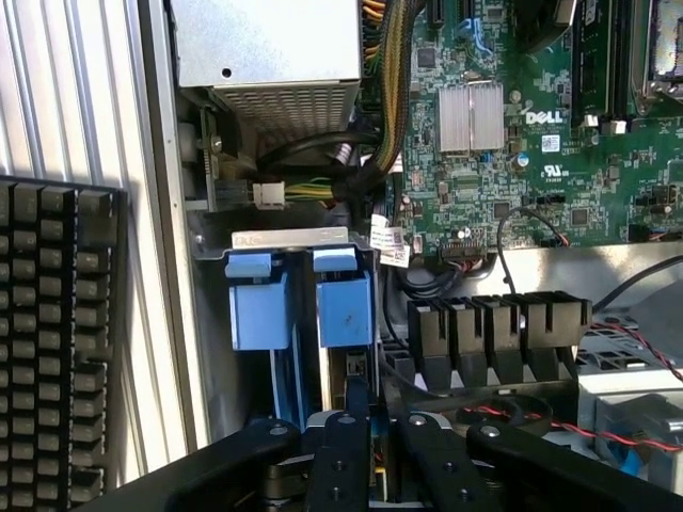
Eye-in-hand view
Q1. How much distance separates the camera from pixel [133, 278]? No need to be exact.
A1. 322mm

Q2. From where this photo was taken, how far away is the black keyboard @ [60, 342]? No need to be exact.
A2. 290mm

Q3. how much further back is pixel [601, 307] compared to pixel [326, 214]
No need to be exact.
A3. 47mm

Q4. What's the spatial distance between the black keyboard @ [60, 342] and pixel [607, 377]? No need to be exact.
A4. 353mm

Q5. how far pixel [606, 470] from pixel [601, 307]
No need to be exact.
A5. 242mm

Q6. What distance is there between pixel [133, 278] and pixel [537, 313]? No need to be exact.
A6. 285mm

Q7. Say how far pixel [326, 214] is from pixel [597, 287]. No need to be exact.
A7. 229mm

